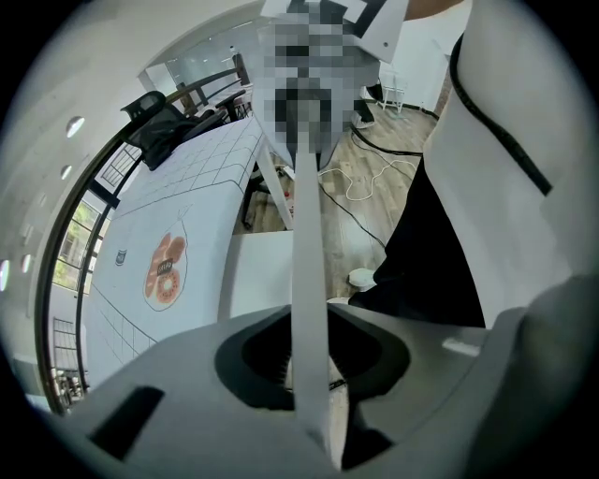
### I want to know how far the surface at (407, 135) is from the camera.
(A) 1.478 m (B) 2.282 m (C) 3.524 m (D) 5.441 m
A

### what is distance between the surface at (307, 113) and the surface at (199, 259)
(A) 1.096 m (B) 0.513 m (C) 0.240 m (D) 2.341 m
C

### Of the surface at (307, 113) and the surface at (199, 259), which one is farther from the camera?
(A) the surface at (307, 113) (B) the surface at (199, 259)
B

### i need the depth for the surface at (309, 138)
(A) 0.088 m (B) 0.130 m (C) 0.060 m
B

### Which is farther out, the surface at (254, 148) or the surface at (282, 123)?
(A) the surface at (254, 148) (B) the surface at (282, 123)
A

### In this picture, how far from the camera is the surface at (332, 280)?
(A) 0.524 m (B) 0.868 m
B

